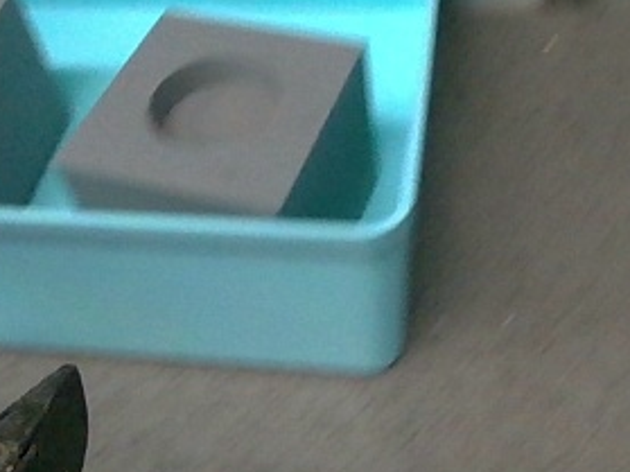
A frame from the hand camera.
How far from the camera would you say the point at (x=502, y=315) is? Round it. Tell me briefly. 36 centimetres.
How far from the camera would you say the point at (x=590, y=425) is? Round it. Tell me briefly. 33 centimetres.
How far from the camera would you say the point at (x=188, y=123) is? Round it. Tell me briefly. 34 centimetres.
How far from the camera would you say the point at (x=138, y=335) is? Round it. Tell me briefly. 35 centimetres.
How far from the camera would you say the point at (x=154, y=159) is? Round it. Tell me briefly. 32 centimetres.
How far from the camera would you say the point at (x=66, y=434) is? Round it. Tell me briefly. 10 centimetres.
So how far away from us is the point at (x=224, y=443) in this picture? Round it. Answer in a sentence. Its depth is about 34 centimetres.
